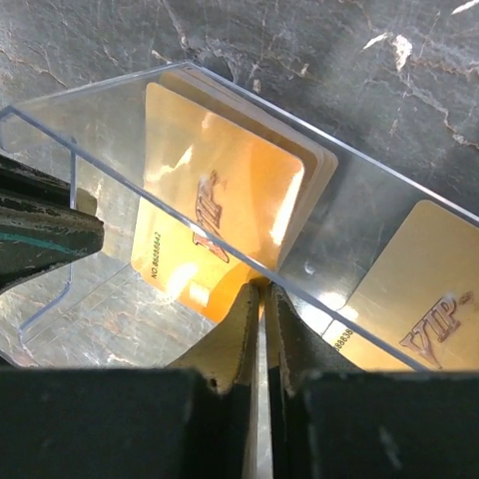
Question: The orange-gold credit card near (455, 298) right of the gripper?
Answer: Yep

